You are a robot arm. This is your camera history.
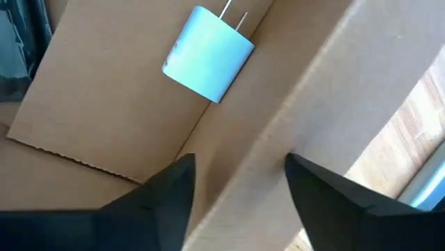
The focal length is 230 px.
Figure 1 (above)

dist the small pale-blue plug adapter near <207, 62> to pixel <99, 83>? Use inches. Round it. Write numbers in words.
three inches
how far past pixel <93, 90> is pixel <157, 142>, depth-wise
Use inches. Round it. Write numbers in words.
one inch
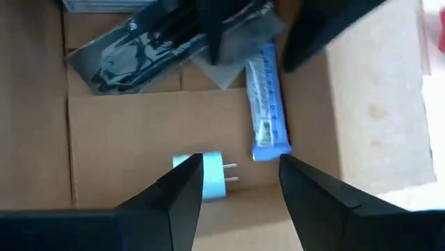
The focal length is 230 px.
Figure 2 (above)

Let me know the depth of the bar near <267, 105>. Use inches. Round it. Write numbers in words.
nine inches
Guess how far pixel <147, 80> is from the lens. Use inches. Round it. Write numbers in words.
nine inches
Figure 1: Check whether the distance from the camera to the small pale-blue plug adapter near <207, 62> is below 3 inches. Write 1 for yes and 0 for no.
0
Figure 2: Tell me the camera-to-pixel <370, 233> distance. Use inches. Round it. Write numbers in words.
two inches
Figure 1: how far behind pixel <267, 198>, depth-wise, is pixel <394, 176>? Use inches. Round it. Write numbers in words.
four inches
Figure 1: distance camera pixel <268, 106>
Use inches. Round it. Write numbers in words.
four inches
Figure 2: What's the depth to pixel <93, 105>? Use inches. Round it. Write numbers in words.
eight inches
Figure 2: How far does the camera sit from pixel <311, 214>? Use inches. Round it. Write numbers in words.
three inches
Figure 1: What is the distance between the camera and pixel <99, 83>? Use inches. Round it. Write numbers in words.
six inches
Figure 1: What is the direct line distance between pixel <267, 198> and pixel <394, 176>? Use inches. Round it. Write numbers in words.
seven inches
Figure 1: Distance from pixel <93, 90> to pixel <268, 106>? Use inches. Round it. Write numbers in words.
five inches
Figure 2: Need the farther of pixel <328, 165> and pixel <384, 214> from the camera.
pixel <328, 165>
